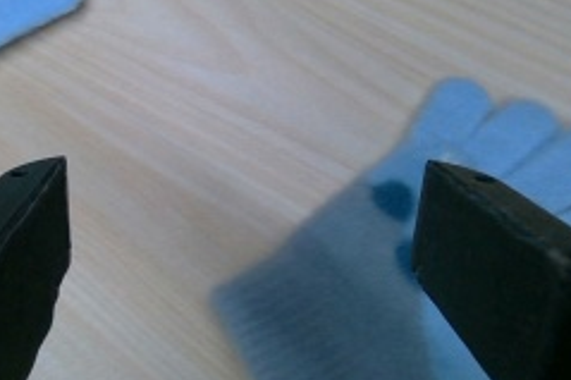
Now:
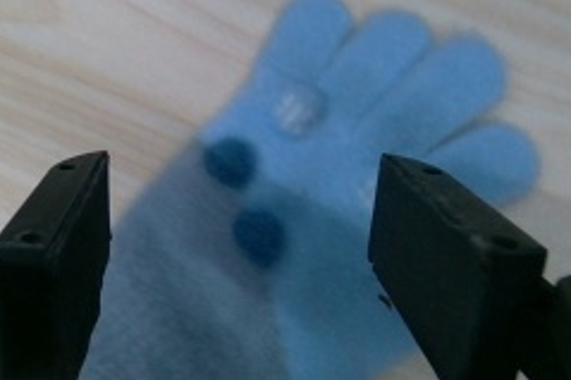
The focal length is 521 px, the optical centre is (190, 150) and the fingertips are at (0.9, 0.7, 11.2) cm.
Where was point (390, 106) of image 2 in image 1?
[526, 173]
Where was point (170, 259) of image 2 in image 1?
[337, 272]
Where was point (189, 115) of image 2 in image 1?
[350, 161]
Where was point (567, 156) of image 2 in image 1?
out of view
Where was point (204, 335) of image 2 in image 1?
[363, 342]
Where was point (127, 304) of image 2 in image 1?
[295, 306]
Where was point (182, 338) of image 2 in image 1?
[341, 340]
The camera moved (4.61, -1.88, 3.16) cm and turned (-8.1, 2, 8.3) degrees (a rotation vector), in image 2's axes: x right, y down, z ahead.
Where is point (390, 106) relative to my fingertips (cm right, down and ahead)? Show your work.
Match in image 1: (526, 173)
Lens distortion: small
With the camera's turn undone = (526, 173) rotated by (8.1, -2, -8.3) degrees = (499, 53)
Shift in x = 499 − 390 = 109 px
Pixels from centre = 499 − 190 = 309 px
Depth = (focal length × move right − pixels from centre × move ahead) ÷ shift = (521 × 4.61 − 309 × 3.16) ÷ 109 = (2401.81 − 976.44) ÷ 109 = 1425.37 ÷ 109 = 13.1 cm
Right of the camera = (x − centre x) × depth ÷ focal length = (390 − 190) × 13.1 ÷ 521 = 5.0 cm
Down from the camera = (y − centre y) × depth ÷ focal length = (106 − 150) × 13.1 ÷ 521 = -1.1 cm
From the fingertips = (right, down, depth) − fingertips = (5.0, -1.1, 13.1) − (0.9, 0.7, 11.2) = (4.1, -1.8, 1.9) cm
Is that point where the fingertips would close? no
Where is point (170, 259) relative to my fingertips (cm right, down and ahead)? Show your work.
Match in image 1: (337, 272)
Lens distortion: small
With the camera's turn undone = (337, 272) rotated by (8.1, -2, -8.3) degrees = (325, 175)
Shift in x = 325 − 170 = 155 px
Pixels from centre = 325 − 190 = 135 px
Depth = (focal length × move right − pixels from centre × move ahead) ÷ shift = (521 × 4.61 − 135 × 3.16) ÷ 155 = (2401.81 − 426.6) ÷ 155 = 1975.21 ÷ 155 = 12.7 cm
Right of the camera = (x − centre x) × depth ÷ focal length = (170 − 190) × 12.7 ÷ 521 = -0.5 cm
Down from the camera = (y − centre y) × depth ÷ focal length = (259 − 150) × 12.7 ÷ 521 = 2.7 cm
From the fingertips = (right, down, depth) − fingertips = (-0.5, 2.7, 12.7) − (0.9, 0.7, 11.2) = (-1.4, 2.0, 1.5) cm
Is that point where the fingertips would close? no
